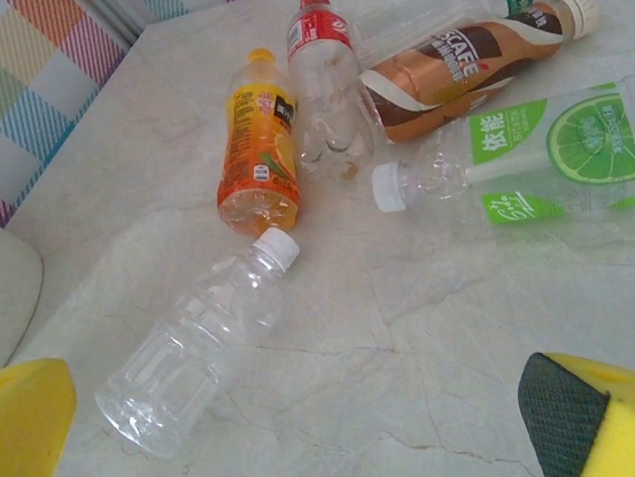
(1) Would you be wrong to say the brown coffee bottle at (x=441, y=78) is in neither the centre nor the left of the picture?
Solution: No
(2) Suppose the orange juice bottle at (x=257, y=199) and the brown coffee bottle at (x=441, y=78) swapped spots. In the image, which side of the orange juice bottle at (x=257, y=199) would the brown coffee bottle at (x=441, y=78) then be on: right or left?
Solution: Left
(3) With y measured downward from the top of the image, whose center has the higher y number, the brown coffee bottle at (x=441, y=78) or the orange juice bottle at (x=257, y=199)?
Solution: The orange juice bottle
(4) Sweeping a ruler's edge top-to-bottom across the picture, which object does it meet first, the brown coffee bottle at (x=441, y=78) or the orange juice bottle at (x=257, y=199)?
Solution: The brown coffee bottle
